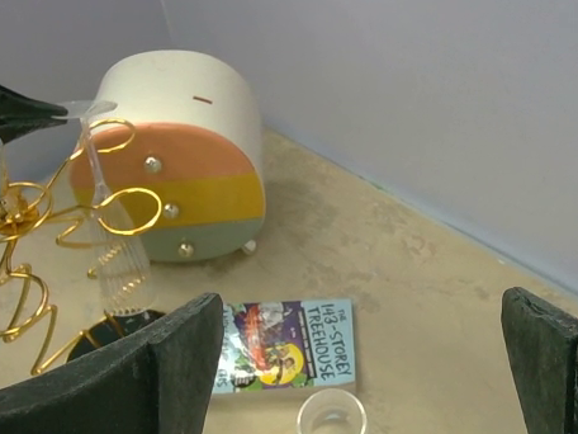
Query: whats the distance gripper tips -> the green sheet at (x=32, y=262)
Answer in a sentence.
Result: I can't answer that: there isn't a green sheet in the photo.
